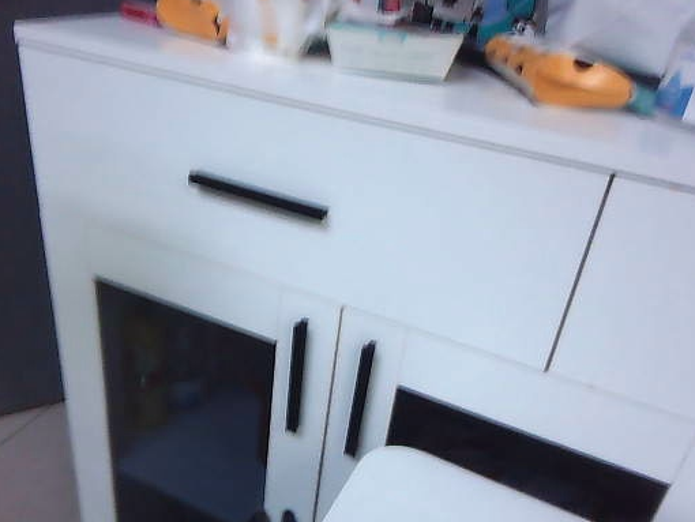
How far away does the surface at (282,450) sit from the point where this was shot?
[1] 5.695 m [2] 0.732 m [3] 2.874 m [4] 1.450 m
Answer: 2
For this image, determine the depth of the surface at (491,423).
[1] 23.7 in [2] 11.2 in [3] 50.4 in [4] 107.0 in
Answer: 1
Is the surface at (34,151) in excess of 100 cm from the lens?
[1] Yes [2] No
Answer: 2
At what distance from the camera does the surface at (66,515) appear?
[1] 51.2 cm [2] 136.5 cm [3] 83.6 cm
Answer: 2
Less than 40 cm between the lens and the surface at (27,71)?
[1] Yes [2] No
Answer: 2
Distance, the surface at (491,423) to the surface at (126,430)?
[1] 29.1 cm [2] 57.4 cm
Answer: 2
